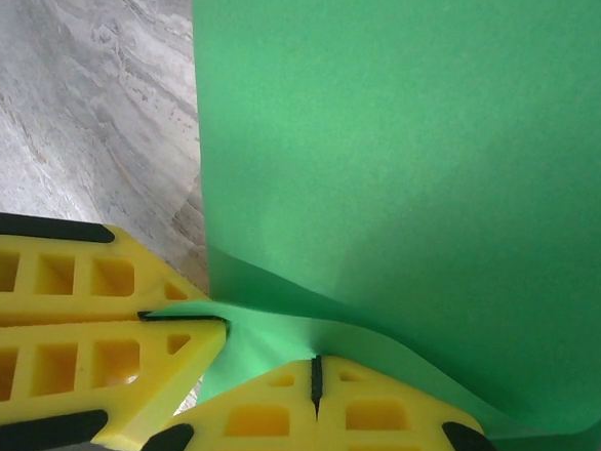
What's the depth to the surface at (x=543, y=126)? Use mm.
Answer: 52 millimeters
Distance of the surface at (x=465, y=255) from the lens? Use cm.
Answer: 6.4 centimeters
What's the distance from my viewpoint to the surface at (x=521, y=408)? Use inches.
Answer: 2.5 inches
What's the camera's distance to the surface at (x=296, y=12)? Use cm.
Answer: 7.5 centimeters
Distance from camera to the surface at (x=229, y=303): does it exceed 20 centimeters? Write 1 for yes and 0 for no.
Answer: 0
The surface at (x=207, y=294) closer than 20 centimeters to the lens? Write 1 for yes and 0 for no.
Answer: 1
